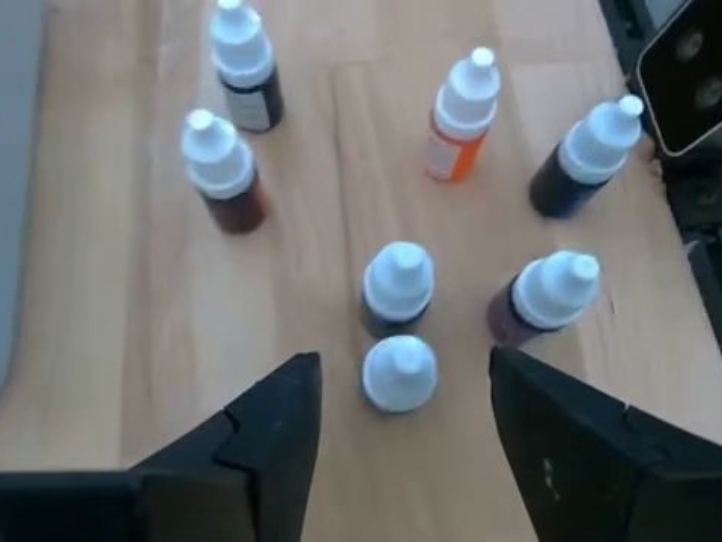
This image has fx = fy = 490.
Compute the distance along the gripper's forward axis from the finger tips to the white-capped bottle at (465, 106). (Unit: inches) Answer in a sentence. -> For the fingertips to be even with the white-capped bottle at (465, 106), the arm must advance 1.8 in.
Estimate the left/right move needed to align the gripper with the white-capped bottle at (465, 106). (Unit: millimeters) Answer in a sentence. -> Taken left-right from the claw, the white-capped bottle at (465, 106) is located 20 mm right.
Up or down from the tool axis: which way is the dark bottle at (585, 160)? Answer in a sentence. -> For pointing at the dark bottle at (585, 160), the required vertical shift in the tool frame is up.
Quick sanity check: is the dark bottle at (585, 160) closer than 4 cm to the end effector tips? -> no
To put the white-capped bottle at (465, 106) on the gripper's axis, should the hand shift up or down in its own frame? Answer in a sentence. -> To aim directly at the white-capped bottle at (465, 106), the end effector must shift, in its own frame, up.
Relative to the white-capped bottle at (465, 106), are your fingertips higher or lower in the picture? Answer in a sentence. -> In the picture, the fingertips appear lower than the white-capped bottle at (465, 106).
